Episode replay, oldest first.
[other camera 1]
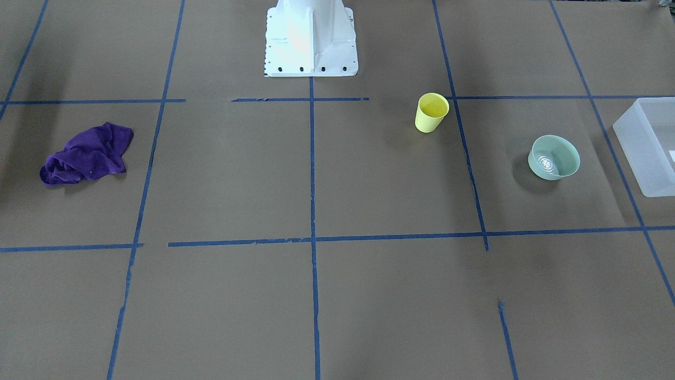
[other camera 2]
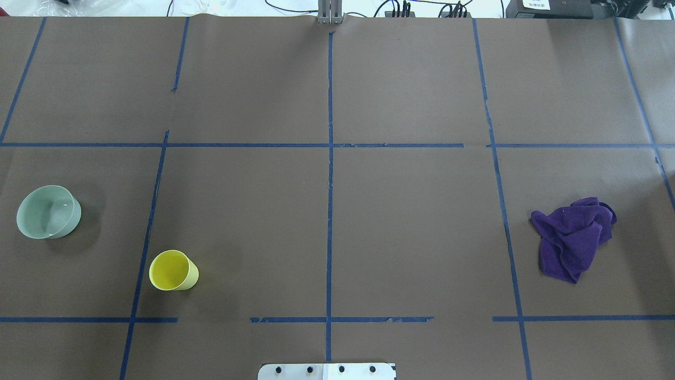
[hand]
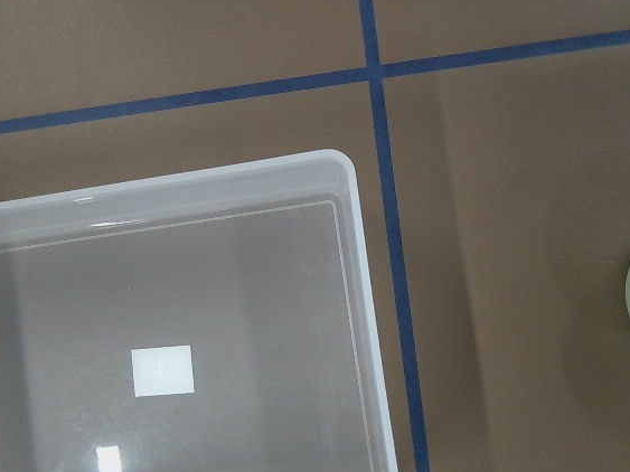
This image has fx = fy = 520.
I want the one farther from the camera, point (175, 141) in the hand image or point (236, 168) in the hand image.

point (175, 141) in the hand image

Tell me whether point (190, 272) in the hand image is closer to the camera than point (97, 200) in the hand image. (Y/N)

N

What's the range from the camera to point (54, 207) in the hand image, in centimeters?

around 30.9 centimeters

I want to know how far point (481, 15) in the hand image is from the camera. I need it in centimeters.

around 37.2 centimeters

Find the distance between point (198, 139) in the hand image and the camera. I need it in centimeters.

around 38.4 centimeters

